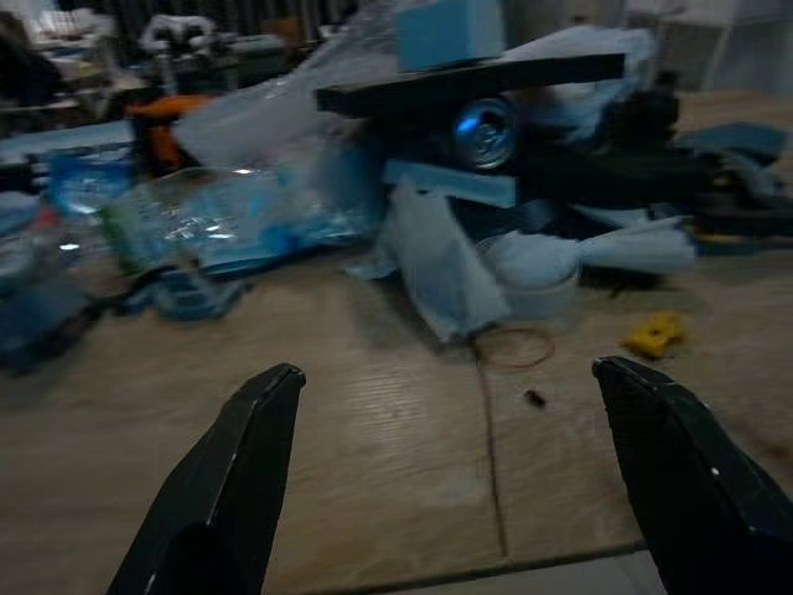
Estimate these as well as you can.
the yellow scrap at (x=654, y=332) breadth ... 2.3 cm
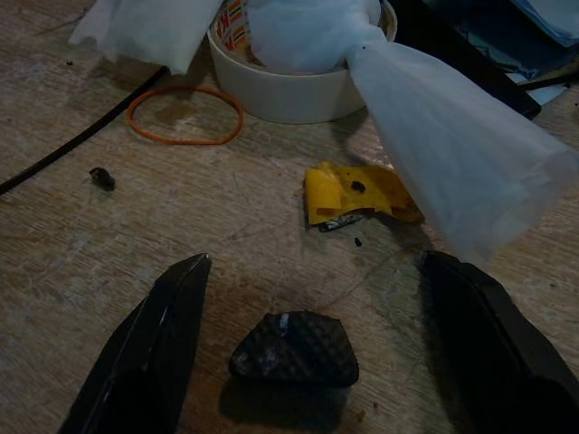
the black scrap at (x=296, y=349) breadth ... 1.8 cm
